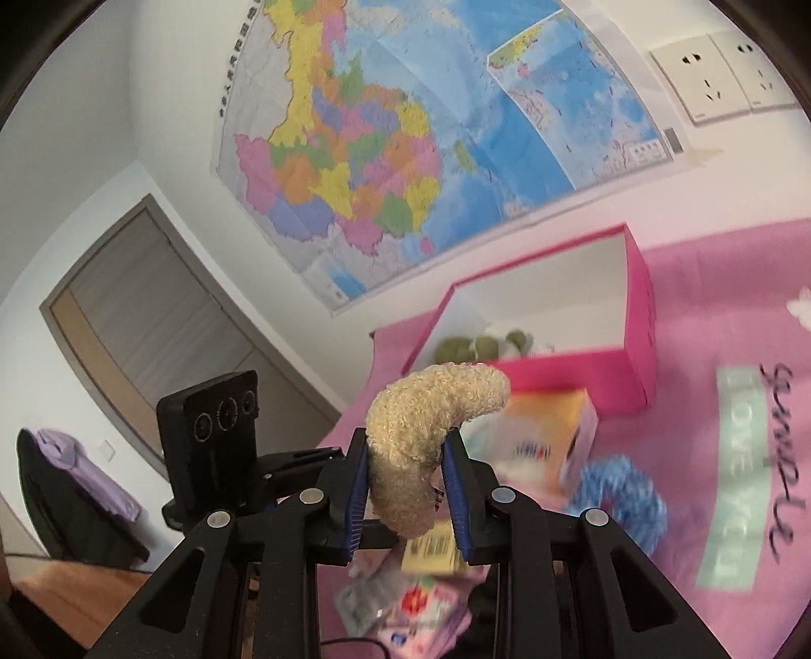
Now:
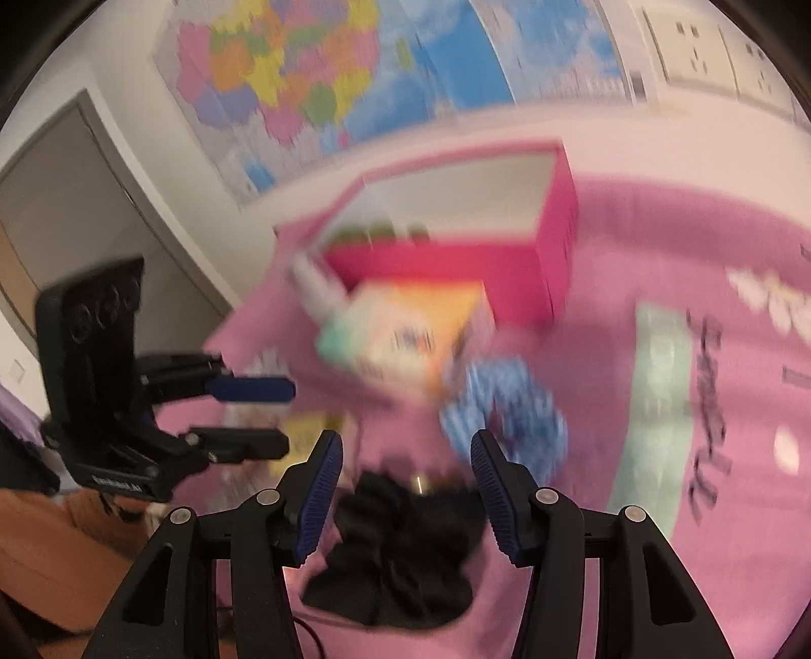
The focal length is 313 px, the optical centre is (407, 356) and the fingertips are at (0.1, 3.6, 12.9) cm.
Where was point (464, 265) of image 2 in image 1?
[567, 373]
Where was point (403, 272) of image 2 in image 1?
[513, 385]
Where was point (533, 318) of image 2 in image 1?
[631, 408]
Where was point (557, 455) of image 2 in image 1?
[659, 530]
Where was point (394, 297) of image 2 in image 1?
[509, 413]
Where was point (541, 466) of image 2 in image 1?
[646, 543]
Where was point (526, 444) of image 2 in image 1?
[633, 526]
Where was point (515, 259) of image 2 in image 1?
[609, 361]
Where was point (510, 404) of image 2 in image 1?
[617, 491]
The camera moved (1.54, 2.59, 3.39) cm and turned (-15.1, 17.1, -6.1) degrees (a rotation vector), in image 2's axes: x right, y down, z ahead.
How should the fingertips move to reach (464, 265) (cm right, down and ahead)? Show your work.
Same point in image 1: (567, 373)
Lens distortion: too large to triangulate
Estimated depth ≈ 21.9 cm
Right of the camera ≈ 4.1 cm
Down from the camera ≈ -6.7 cm
Offset = (right, down, depth) − fingertips = (4.1, -6.7, 21.9) − (0.1, 3.6, 12.9) = (4.0, -10.3, 9.0) cm
Would closing now pinch that exact spot? no
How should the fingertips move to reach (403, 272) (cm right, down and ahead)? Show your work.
Same point in image 1: (513, 385)
Lens distortion: too large to triangulate
Estimated depth ≈ 26.0 cm
Right of the camera ≈ -0.4 cm
Down from the camera ≈ -7.2 cm
Offset = (right, down, depth) − fingertips = (-0.4, -7.2, 26.0) − (0.1, 3.6, 12.9) = (-0.5, -10.8, 13.1) cm
Would closing now pinch that exact spot? no
